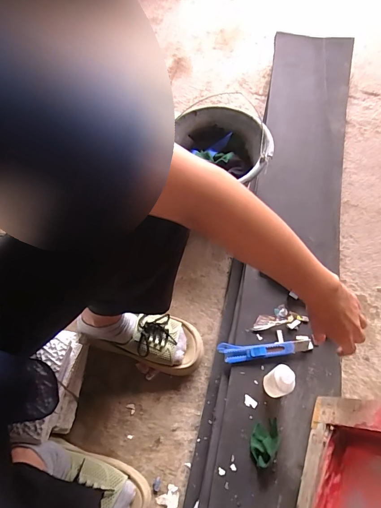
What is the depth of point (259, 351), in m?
0.556
